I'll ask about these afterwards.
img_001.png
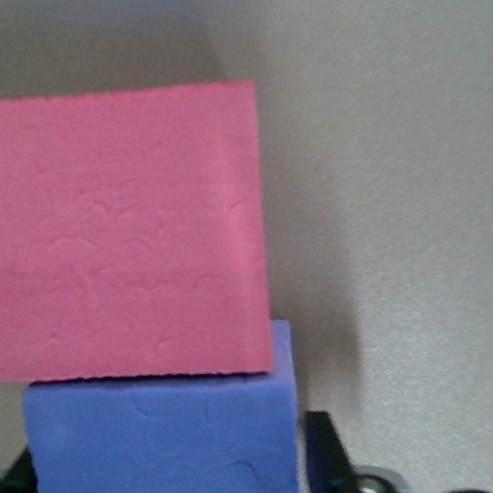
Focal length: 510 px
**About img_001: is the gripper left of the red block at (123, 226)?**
Nope

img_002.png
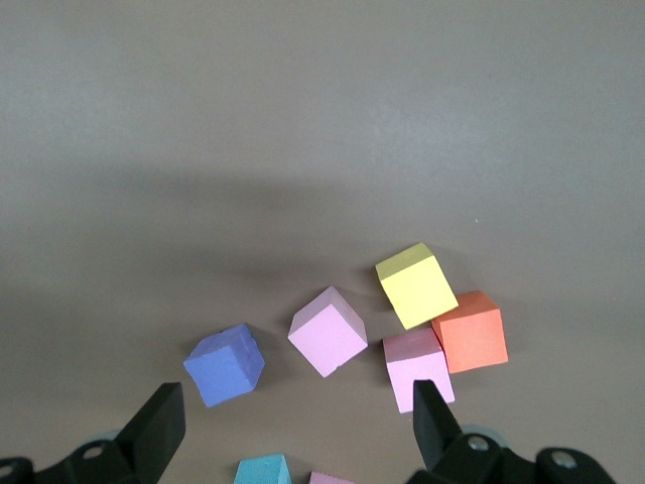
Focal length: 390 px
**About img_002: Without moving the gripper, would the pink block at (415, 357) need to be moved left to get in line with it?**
Yep

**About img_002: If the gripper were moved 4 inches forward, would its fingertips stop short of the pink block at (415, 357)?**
Yep

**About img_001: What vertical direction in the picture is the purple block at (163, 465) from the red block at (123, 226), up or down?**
down

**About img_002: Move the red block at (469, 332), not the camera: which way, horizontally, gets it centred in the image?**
left

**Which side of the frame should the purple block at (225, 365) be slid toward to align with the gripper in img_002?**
right

